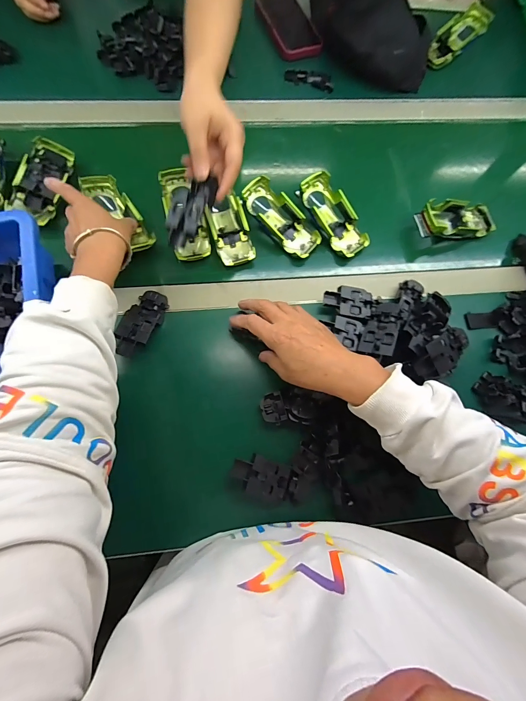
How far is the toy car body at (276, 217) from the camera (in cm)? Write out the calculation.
Endpoints: (248, 183), (313, 252)
Real size ≈ 14.6 cm
Size in pixels = sqrt((313 - 248)^2 + (252 - 183)^2) = 95 px
Focal length ≈ 300 px
Depth = focal length * real size / size in pixels = 300 * 14.6 / 95 = 46.1 cm
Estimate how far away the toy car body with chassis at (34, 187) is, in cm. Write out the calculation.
Endpoints: (72, 151), (39, 227)
Real size ≈ 12.3 cm
Size in pixels = sqrt((72 - 39)^2 + (227 - 151)^2) = 83 px
Depth = focal length * real size / size in pixels = 300 * 12.3 / 83 = 44.5 cm
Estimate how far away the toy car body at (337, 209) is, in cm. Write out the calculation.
Endpoints: (309, 175), (359, 253)
Real size ≈ 14.4 cm
Size in pixels = sqrt((359 - 309)^2 + (253 - 175)^2) = 93 px
Depth = focal length * real size / size in pixels = 300 * 14.4 / 93 = 46.5 cm
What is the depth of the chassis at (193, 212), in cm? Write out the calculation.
Endpoints: (210, 175), (172, 246)
Real size ≈ 9.9 cm
Size in pixels = sqrt((210 - 172)^2 + (246 - 175)^2) = 81 px
Depth = focal length * real size / size in pixels = 300 * 9.9 / 81 = 36.7 cm
